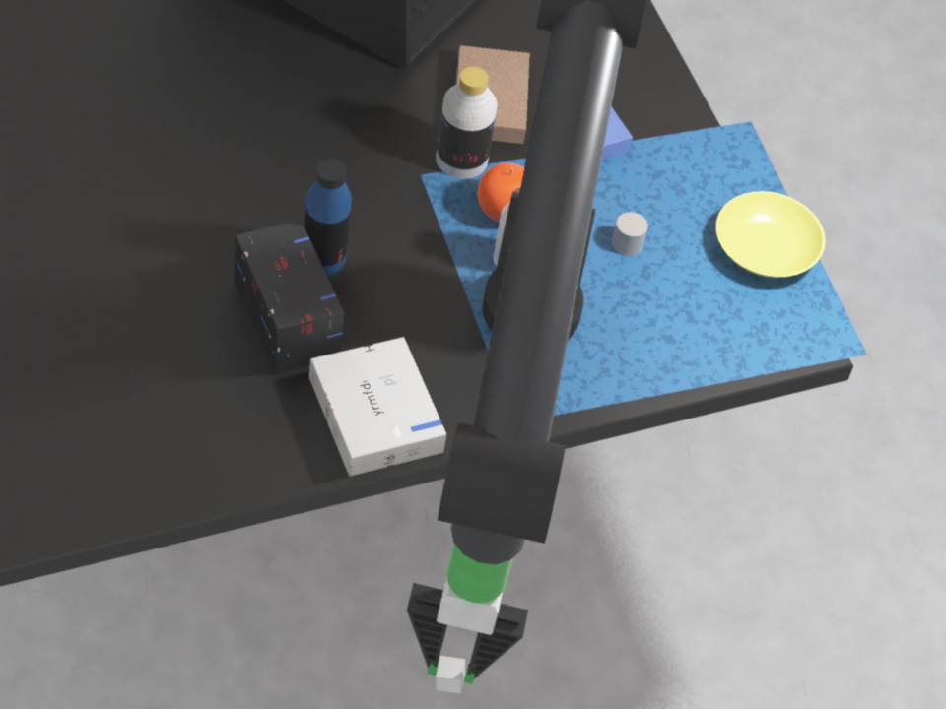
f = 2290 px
The box at [288, 295] — depth? Roughly is fine. Spell it out.
Eight feet.

Does the camera see the spot at [918, 546] from a shorter distance than the bottle at [329, 215]? Write 1 for yes and 0 for no.
0

How far is it from the spot at [463, 118] over to the box at [288, 295]? Roughly is fine. Spell it out.
One foot.

